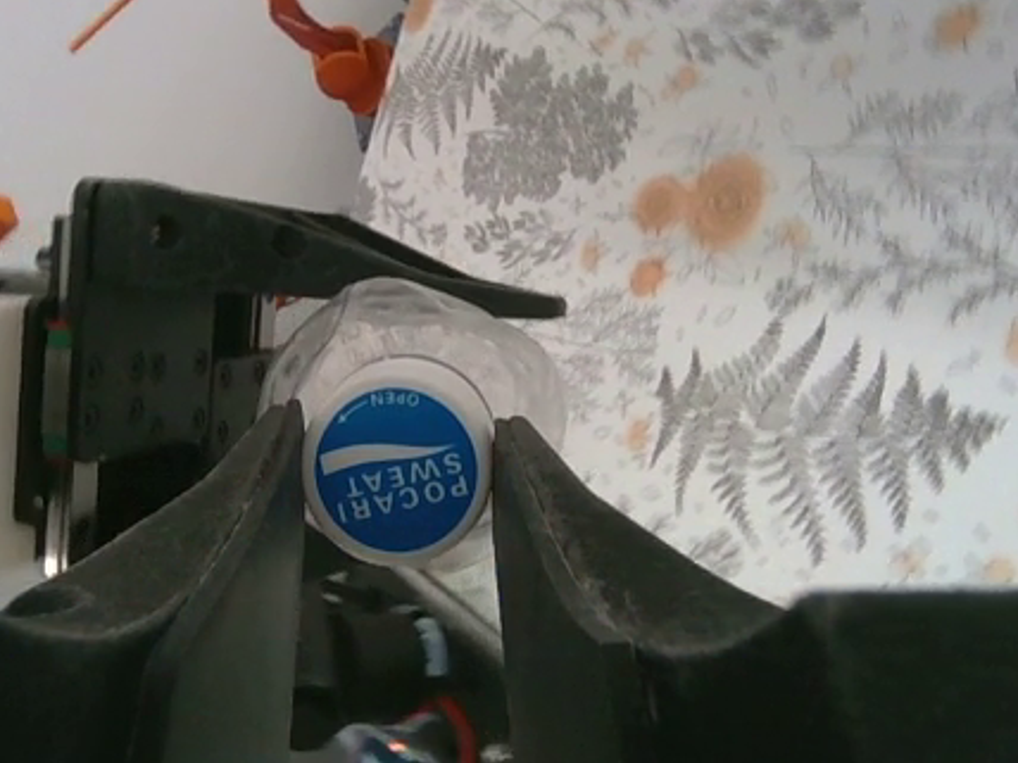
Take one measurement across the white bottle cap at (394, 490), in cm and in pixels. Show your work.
True size ~ 3.1 cm
Opposite edges: (389, 565), (404, 358)
Size in the image = sqrt((404 - 389)**2 + (565 - 358)**2) = 208 px
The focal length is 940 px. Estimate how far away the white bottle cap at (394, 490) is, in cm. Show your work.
Depth = focal length * true size / size in the image = 940 * 3.1 / 208 = 14.0 cm
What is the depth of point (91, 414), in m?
0.202
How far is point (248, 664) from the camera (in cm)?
9.5
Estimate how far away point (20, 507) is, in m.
0.201
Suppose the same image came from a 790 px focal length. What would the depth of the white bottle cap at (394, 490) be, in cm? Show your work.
Depth = focal length * true size / size in the image = 790 * 3.1 / 208 = 11.8 cm
